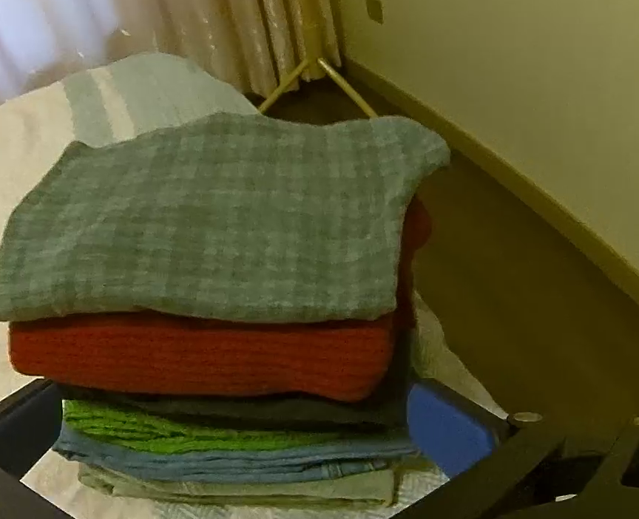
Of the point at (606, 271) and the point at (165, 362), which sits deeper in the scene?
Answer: the point at (606, 271)
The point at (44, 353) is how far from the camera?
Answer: 12.6in
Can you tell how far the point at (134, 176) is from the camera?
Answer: 14.1in
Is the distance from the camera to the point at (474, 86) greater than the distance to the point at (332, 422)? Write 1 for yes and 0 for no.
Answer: 1
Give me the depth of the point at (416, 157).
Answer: 13.7in
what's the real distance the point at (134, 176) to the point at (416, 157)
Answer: 7.5in
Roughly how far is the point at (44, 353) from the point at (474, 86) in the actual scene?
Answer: 53.9in
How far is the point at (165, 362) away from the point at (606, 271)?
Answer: 49.5in
